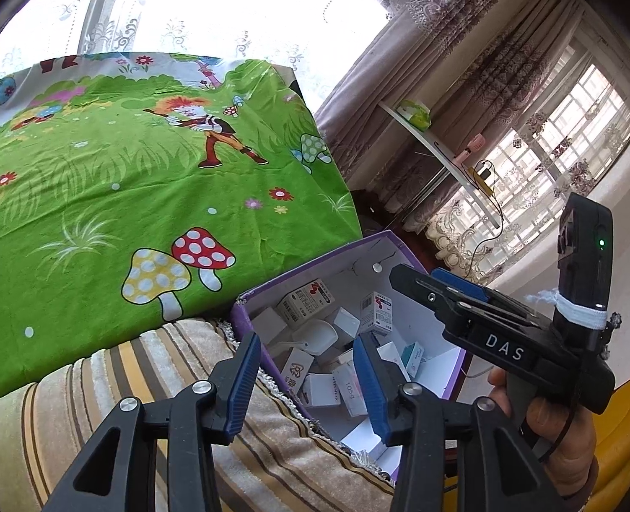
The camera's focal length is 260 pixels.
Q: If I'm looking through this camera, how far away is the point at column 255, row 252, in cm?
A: 26.9 cm from the camera.
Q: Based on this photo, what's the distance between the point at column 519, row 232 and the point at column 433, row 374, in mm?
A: Best guess: 1460 mm.
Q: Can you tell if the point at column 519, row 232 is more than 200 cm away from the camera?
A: no
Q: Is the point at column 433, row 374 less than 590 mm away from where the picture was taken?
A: yes
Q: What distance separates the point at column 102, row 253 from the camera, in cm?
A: 17.7 cm from the camera.
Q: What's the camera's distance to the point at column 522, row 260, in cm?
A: 124.2 cm.
